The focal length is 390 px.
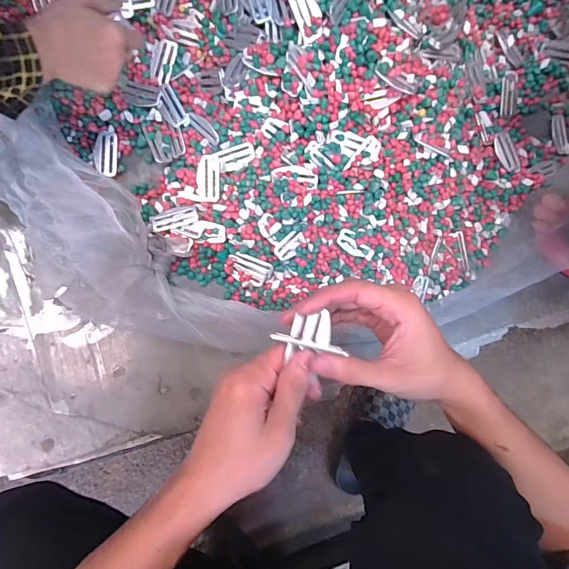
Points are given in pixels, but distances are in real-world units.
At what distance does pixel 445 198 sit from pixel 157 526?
20.04 inches

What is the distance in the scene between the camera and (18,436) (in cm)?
50.6

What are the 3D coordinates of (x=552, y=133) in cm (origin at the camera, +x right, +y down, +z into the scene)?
(41.8, -23.7, 60.2)

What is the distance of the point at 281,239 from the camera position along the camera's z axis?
19.98 inches

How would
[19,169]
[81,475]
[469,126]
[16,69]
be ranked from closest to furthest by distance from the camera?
[16,69] → [19,169] → [469,126] → [81,475]

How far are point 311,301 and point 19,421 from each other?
0.467 meters

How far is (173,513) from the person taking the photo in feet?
0.819

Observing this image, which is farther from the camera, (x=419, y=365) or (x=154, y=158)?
(x=154, y=158)

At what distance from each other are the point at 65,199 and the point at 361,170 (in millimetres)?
361

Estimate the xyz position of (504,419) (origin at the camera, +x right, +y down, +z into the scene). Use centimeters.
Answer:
(17.4, 10.7, 30.5)

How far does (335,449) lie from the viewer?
0.711 m

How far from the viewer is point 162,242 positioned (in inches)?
19.46

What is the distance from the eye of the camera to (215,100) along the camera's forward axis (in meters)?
0.513

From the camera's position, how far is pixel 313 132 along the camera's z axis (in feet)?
1.654

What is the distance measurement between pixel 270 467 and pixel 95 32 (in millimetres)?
451

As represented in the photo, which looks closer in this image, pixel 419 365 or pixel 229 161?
pixel 419 365

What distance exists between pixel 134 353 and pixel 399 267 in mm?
379

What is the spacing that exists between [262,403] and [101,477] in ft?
1.838

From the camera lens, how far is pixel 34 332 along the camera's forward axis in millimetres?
515

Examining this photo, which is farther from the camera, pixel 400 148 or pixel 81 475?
pixel 81 475

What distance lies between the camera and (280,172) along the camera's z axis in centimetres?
50.3

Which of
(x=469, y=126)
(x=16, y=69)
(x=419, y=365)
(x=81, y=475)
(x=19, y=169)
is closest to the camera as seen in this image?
(x=419, y=365)

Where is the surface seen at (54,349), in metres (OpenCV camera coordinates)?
(-0.305, 0.087, 0.511)
